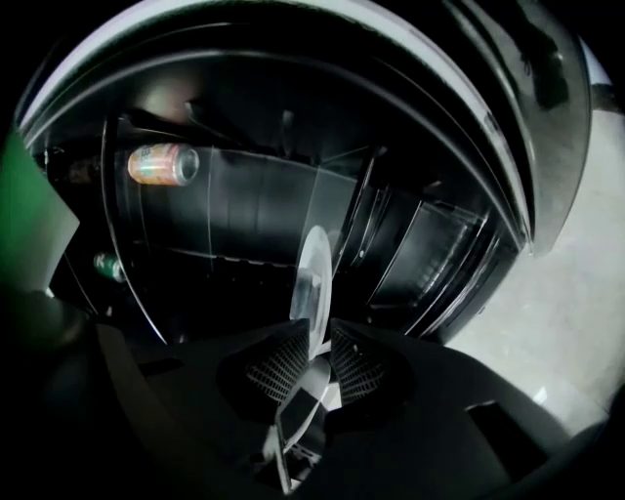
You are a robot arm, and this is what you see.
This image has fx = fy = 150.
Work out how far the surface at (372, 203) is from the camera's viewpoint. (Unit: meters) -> 0.363 meters
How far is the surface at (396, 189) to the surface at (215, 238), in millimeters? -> 467 millimeters
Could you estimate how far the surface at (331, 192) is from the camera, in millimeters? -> 330 millimeters
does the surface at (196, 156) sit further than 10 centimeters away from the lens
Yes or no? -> yes
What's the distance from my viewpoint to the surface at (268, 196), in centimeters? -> 32.3 centimeters
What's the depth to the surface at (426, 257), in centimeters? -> 32.4 centimeters
